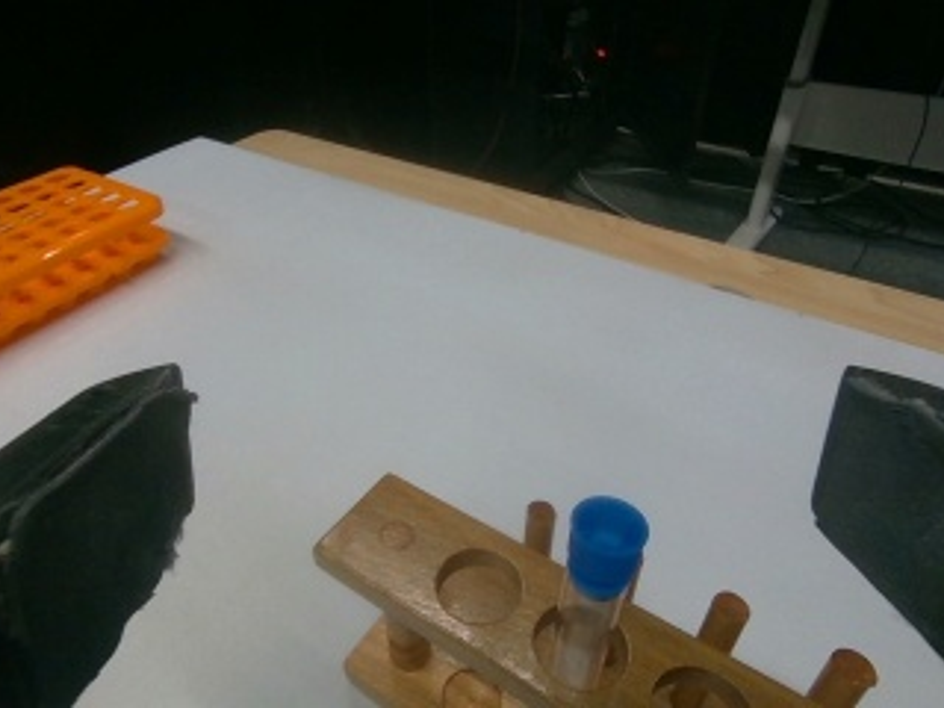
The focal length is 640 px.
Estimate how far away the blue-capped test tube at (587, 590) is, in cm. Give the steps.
Physical size ≈ 1.3 cm
Edges: (564, 584), (624, 601)
Size in pixels = sqrt((624 - 564)^2 + (601 - 584)^2) = 62 px
Distance from the camera = focal length * physical size / size in pixels = 640 * 1.3 / 62 = 13.4 cm
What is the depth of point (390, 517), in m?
0.189
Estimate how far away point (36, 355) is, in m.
0.399
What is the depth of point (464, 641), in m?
0.159
